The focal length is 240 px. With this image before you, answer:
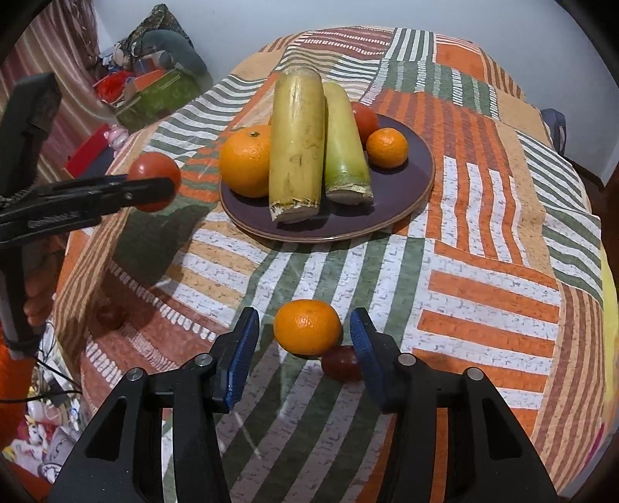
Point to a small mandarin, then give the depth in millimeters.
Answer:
(308, 327), 109 millimeters

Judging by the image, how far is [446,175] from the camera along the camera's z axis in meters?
0.170

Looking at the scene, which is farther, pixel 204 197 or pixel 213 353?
pixel 204 197

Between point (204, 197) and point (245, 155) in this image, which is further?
point (204, 197)

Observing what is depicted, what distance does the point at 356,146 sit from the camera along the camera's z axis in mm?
154

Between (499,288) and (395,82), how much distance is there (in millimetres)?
364

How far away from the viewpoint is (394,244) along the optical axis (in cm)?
14.5

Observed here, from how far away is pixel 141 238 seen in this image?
203 mm

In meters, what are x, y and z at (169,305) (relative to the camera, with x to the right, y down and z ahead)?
(-0.099, 0.036, 0.156)

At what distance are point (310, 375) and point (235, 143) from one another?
170 millimetres

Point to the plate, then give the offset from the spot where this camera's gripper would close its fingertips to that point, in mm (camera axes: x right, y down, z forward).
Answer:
[406,201], offset (71, -74, 23)

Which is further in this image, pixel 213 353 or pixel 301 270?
pixel 301 270

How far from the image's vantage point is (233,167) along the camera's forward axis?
0.169m

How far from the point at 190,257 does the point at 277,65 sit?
416mm

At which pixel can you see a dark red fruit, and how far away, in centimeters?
(341,364), 10.6 centimeters

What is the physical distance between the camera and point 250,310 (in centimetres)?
11.2

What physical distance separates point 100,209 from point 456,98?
44.9 centimetres

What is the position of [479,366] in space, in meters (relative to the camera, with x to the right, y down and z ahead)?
(0.102, 0.063, 0.099)

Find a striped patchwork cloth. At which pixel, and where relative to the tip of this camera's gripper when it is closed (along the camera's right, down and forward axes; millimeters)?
[484,232], offset (140, -55, 17)

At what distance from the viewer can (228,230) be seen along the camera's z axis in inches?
7.27

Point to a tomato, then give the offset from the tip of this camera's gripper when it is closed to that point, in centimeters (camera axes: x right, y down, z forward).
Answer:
(366, 120), offset (5.8, -16.3, 6.2)

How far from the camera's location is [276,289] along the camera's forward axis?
0.491ft
